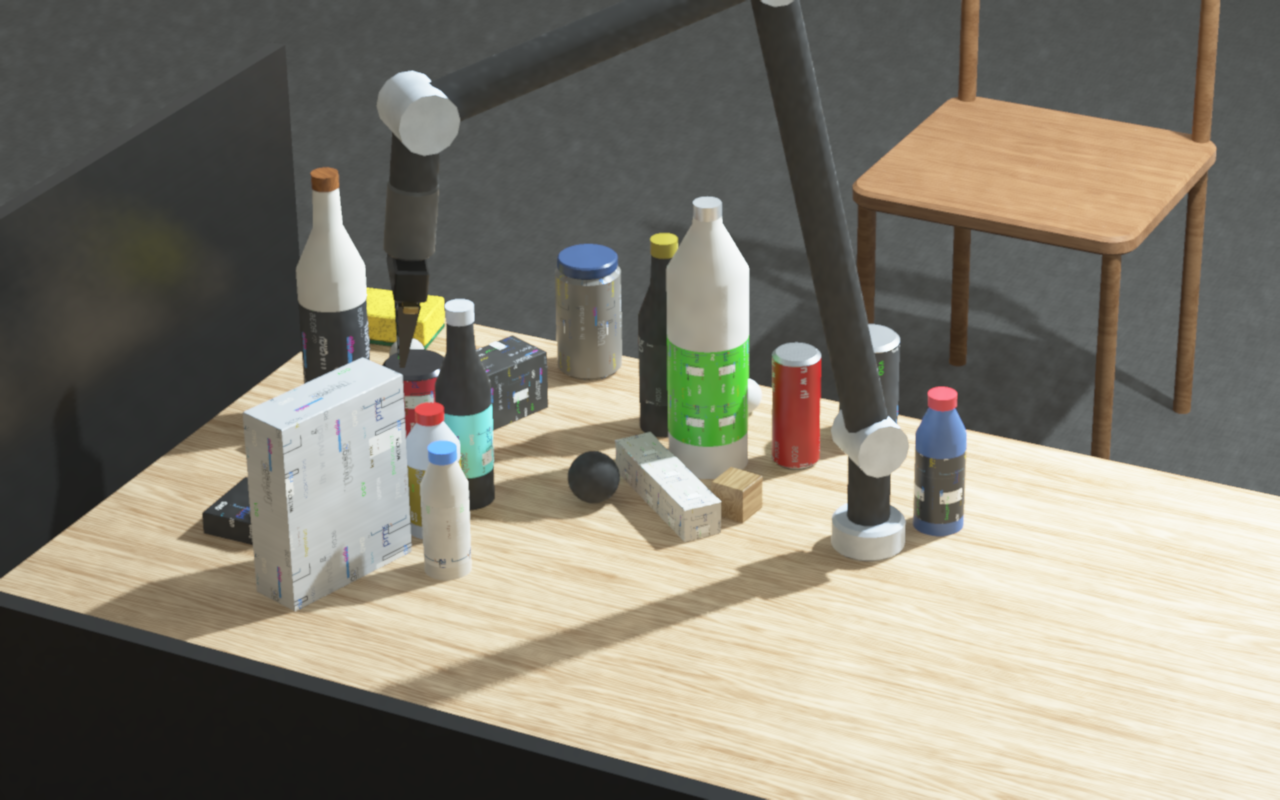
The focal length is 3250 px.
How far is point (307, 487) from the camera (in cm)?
327.4
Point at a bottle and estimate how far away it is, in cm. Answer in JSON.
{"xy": [940, 467], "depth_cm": 339.9}
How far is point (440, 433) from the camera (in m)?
3.405
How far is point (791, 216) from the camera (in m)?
5.797
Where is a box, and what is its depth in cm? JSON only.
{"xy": [328, 483], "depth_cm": 329.5}
